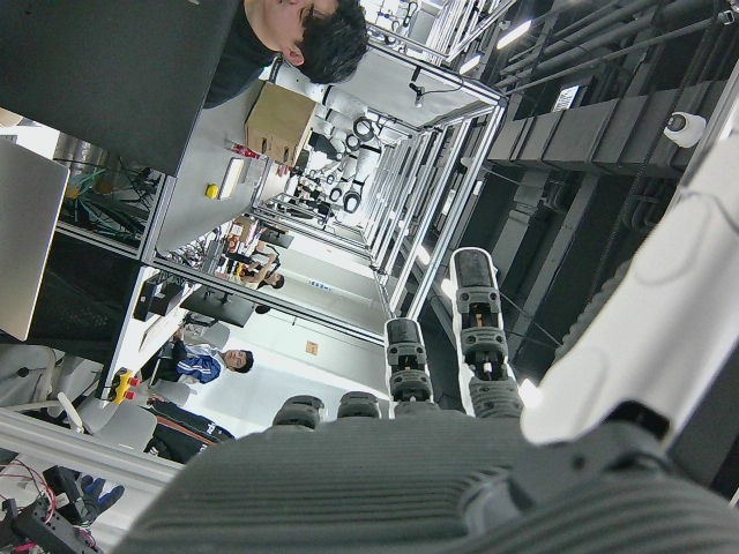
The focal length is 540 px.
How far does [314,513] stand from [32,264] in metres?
0.958

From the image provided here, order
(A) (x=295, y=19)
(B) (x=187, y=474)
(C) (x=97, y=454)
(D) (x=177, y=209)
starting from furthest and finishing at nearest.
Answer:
(D) (x=177, y=209) > (A) (x=295, y=19) > (C) (x=97, y=454) > (B) (x=187, y=474)

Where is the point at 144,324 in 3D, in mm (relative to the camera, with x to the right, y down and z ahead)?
(-1094, 213, 2589)

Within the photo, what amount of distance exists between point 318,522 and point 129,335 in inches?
101.67

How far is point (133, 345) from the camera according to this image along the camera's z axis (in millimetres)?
2547

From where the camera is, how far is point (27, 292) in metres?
0.884

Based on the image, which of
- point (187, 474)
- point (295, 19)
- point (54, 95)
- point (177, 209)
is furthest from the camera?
point (177, 209)

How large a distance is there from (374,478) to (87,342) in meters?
2.725

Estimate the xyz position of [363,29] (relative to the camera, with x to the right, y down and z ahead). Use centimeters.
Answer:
(-1.6, -49.6, 105.5)

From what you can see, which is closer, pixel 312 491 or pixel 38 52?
pixel 312 491

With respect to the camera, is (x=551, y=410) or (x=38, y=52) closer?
(x=551, y=410)

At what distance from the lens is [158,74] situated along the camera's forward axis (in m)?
0.685

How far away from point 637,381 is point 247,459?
0.228 ft

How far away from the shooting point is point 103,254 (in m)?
2.351

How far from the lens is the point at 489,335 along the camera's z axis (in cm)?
20.9

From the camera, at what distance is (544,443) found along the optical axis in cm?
8.7

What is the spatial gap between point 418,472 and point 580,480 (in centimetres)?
3.1

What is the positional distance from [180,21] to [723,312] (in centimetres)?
73.9

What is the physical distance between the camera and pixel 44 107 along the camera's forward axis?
70.1 centimetres

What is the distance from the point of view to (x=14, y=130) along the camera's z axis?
39.73 inches

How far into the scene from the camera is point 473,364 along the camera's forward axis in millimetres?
203

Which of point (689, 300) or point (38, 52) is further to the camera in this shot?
point (38, 52)

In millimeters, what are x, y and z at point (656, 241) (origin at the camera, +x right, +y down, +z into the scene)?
(49, -7, 93)
